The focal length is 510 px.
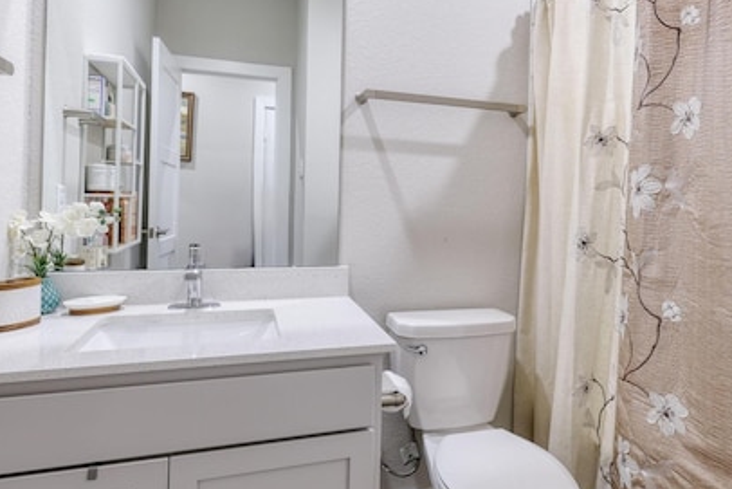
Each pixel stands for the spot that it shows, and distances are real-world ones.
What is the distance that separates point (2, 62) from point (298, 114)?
75cm

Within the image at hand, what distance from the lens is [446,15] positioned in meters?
1.72

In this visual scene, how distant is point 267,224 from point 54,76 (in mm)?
717

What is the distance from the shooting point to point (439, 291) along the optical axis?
1.80 metres

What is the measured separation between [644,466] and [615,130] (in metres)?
0.90

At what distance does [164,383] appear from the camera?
1.07m

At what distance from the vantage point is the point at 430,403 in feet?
5.29

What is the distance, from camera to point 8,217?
4.39 ft

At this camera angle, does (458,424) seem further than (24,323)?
Yes

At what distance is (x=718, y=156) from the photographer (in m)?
1.04

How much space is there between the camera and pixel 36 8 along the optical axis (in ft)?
4.62

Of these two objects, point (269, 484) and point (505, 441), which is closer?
point (269, 484)

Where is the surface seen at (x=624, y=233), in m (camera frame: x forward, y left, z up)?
(1.32, -0.70, 0.03)

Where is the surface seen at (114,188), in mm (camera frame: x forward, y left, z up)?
(1518, 729, 170)

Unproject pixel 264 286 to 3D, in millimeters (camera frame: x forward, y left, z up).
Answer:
(1629, 314, -124)

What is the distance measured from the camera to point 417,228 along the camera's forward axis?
1.77 metres

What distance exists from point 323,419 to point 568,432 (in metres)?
0.85

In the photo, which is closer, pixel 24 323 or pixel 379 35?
pixel 24 323

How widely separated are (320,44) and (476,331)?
1.06 metres

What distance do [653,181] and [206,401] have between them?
1.14m

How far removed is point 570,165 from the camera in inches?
62.5
